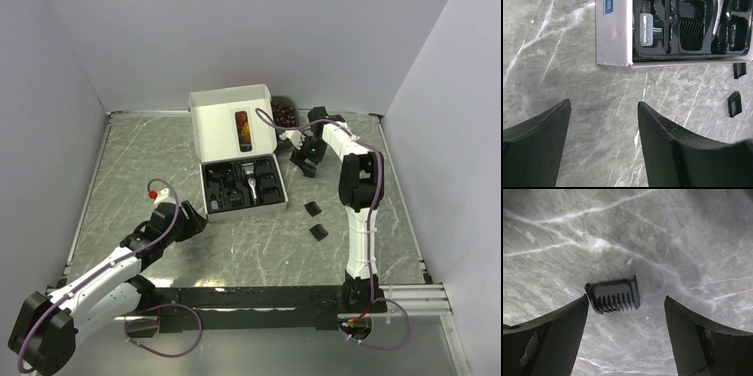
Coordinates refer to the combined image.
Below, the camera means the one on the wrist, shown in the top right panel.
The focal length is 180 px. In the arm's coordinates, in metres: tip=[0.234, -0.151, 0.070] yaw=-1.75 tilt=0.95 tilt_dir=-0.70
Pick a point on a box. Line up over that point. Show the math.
Box: pixel (616, 37)
Going straight down, the gripper lands at: (575, 94)
Error right in the picture ≈ 0.021 m
Error up in the picture ≈ 0.059 m
Picture right, in the arm's axes = (cos(yaw), sin(yaw)) = (cos(-1.75), sin(-1.75)) = (-0.178, -0.984)
Picture up, in the arm's axes = (-sin(yaw), cos(yaw)) = (0.984, -0.178)
Move = error right × picture right + error up × picture up = 0.021 × (-0.178, -0.984) + 0.059 × (0.984, -0.178) = (0.054, -0.031) m
Goal = tip + move = (0.234, -0.151) + (0.054, -0.031) = (0.288, -0.182) m
Distance to move = √(0.054² + (-0.031)²) = 0.062 m
Lined up already (within 0.02 m)? 0.062 ≥ 0.02, so no
